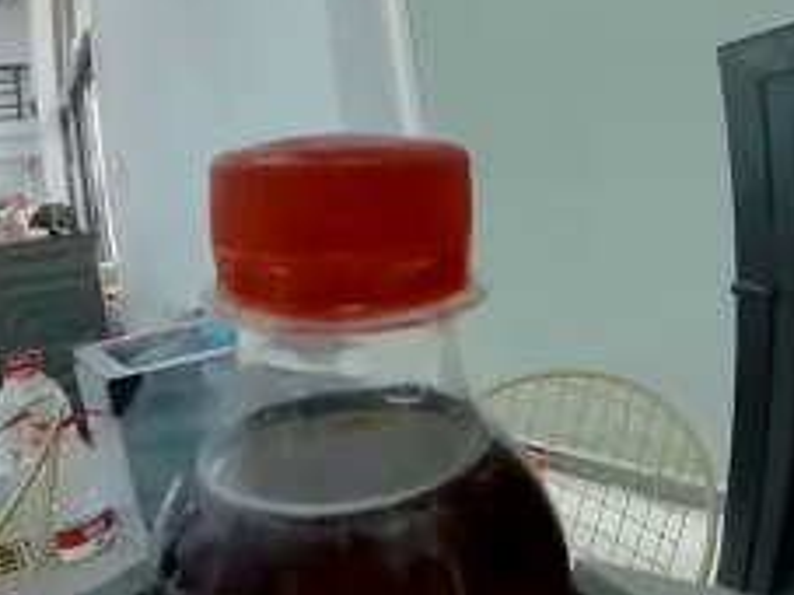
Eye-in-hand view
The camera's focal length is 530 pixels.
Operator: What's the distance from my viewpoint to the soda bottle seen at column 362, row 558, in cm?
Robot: 7 centimetres.
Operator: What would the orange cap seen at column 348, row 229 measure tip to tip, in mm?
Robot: 39 millimetres.
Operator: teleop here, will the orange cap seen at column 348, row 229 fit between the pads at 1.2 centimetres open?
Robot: No.
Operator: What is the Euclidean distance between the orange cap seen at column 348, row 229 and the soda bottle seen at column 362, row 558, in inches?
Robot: 2 inches.
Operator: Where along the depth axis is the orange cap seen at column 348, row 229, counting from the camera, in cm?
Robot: 7 centimetres.
